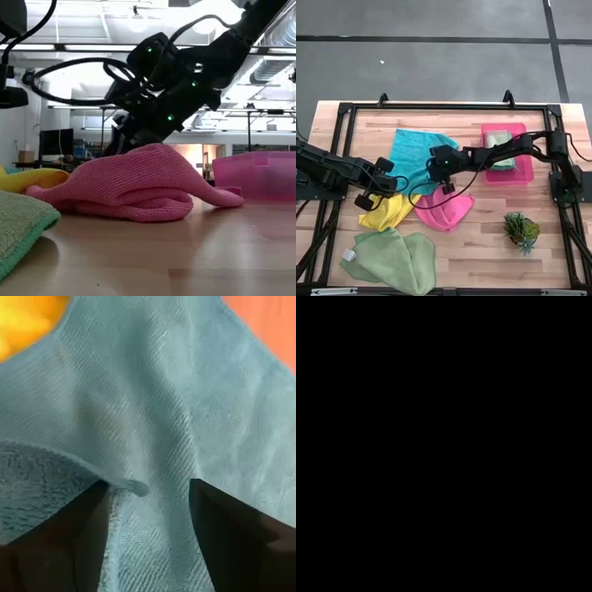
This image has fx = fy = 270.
Operator: How far past the fingertips, in the pointing direction, is the teal towel near x=188, y=404?
Robot: About 3.0 inches.
Operator: Left/right offset of the teal towel near x=188, y=404 with respect to the end effector?
Robot: 1.2 inches right, more or less.
Operator: How far above or below the gripper's pointing line is the teal towel near x=188, y=404 in the wrist camera image?
Robot: About 0.8 inches up.
